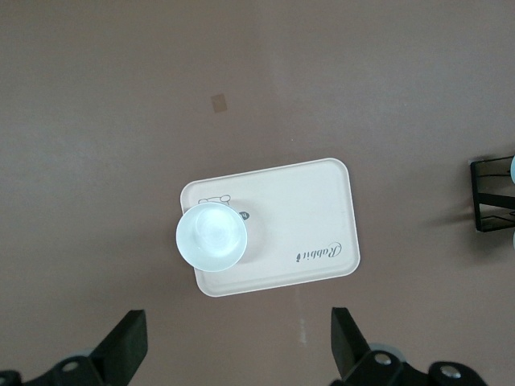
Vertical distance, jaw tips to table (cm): 41.0
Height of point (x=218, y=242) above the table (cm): 1.8
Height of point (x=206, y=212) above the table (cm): 2.4
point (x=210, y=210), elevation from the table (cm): 2.5
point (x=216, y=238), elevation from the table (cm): 1.7
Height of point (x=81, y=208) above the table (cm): 0.0
